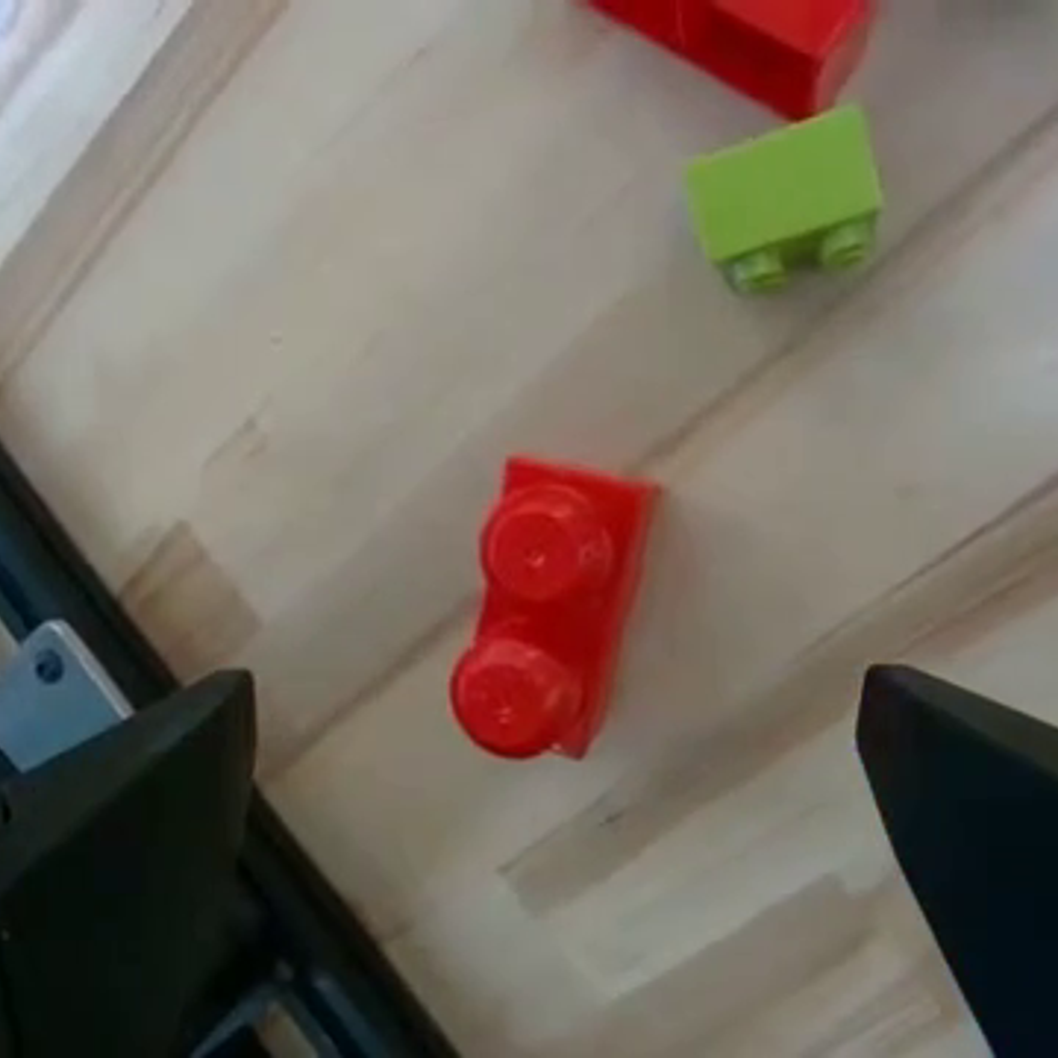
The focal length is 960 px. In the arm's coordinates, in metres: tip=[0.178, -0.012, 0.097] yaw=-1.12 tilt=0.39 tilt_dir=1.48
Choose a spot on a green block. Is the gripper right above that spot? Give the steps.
Green block: pixel (789, 201)
Spot straight below the gripper: (692, 548)
Offset right in the image ≈ 0.018 m
Offset up in the image ≈ 0.070 m
Image right, in the arm's axes = (cos(yaw), sin(yaw)) = (cos(-1.12), sin(-1.12)) = (0.436, -0.900)
Image up, in the arm's axes = (-sin(yaw), cos(yaw)) = (0.900, 0.436)
Move = offset right × image right + offset up × image up = 0.018 × (0.436, -0.900) + 0.070 × (0.900, 0.436) = (0.071, 0.014) m
Target = tip + move = (0.178, -0.012) + (0.071, 0.014) = (0.249, 0.002) m
Distance to move = √(0.071² + 0.014²) = 0.072 m
Lined up (within 0.02 m)? 0.072 ≥ 0.02, so no
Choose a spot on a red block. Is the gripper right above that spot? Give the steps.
Red block: pixel (553, 601)
Spot straight below the gripper: (692, 548)
Offset right in the image ≈ -0.023 m
Offset up in the image ≈ -0.007 m
Image right, in the arm's axes = (cos(yaw), sin(yaw)) = (cos(-1.12), sin(-1.12)) = (0.436, -0.900)
Image up, in the arm's axes = (-sin(yaw), cos(yaw)) = (0.900, 0.436)
Move = offset right × image right + offset up × image up = -0.023 × (0.436, -0.900) + (-0.007) × (0.900, 0.436) = (-0.016, 0.018) m
Target = tip + move = (0.178, -0.012) + (-0.016, 0.018) = (0.162, 0.006) m
Distance to move = √((-0.016)² + 0.018²) = 0.024 m
Lined up (within 0.02 m)? 0.024 ≥ 0.02, so no
